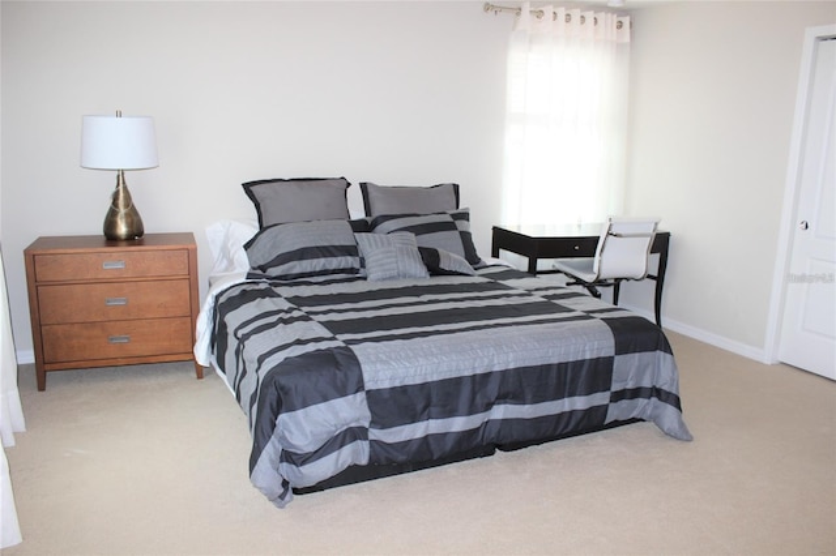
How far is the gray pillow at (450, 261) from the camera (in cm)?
388.7
